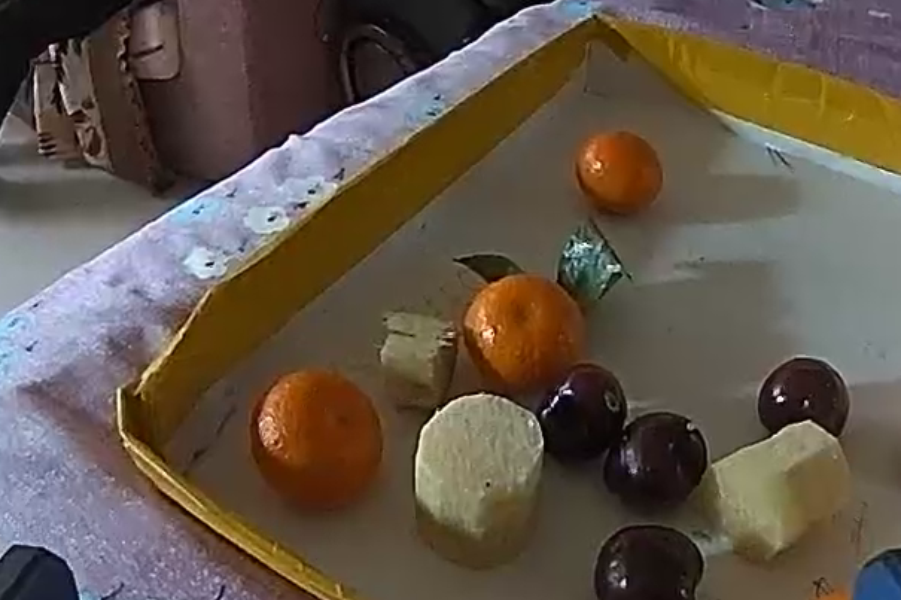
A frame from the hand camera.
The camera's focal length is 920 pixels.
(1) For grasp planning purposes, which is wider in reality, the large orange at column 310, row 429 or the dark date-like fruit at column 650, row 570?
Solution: the large orange
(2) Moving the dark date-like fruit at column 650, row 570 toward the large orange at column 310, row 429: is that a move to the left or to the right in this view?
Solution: left
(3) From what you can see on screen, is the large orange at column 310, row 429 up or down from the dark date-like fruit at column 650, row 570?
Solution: up
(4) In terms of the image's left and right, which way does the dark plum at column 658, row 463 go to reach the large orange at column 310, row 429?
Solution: left
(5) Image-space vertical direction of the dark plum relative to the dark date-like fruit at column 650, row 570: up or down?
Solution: up
